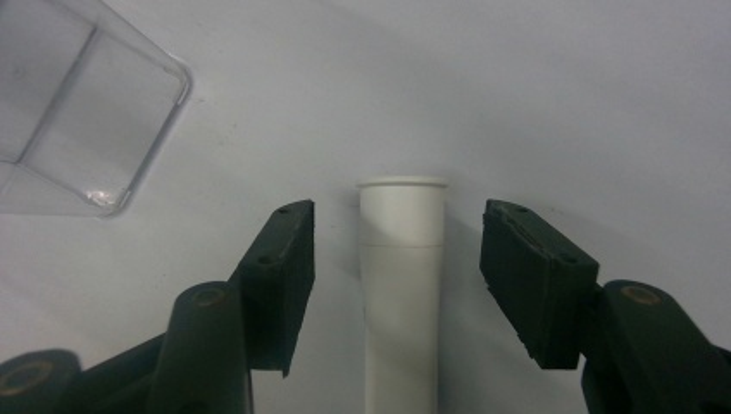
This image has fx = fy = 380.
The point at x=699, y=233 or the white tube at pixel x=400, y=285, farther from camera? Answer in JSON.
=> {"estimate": "point at x=699, y=233"}
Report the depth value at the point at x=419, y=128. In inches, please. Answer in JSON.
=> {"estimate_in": 5.0}
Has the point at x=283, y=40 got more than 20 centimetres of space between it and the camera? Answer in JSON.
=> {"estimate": false}
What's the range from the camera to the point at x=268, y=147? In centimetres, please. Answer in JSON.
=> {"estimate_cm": 13.0}
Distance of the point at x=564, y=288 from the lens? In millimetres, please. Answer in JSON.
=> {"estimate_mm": 67}
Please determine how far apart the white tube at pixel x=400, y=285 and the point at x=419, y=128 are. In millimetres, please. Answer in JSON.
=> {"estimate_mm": 57}
